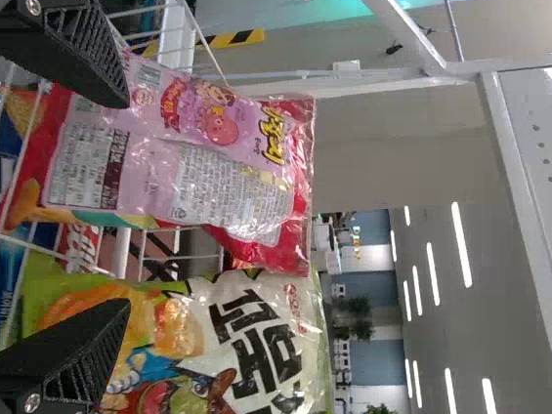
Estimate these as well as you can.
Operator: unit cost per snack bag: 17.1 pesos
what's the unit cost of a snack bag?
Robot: Each snack bag costs 17.1 pesos.
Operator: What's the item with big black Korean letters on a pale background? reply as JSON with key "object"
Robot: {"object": "snack bag"}
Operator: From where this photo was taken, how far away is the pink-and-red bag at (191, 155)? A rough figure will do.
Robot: 27 cm
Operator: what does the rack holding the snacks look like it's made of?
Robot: It looks like white-coated metal wire.
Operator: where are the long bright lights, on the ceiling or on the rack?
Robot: on the ceiling
